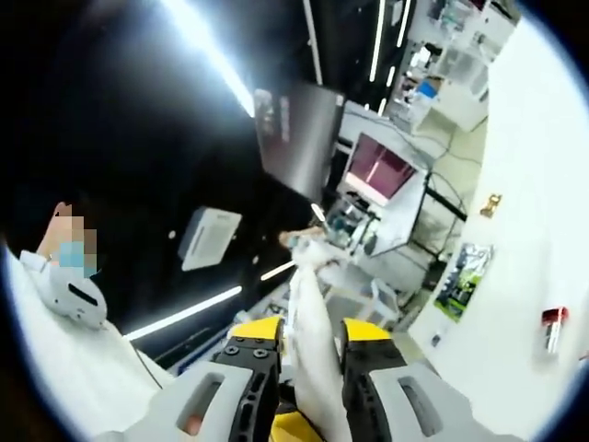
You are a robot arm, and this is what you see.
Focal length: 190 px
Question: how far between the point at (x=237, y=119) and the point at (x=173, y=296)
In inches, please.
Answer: 111.9in

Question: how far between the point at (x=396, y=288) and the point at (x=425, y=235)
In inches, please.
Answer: 28.4in

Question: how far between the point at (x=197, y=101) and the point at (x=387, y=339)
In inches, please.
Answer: 88.7in

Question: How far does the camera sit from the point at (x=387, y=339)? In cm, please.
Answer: 7.5cm

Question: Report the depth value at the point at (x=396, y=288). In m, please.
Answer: 1.583m

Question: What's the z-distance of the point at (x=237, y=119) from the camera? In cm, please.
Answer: 205.0cm

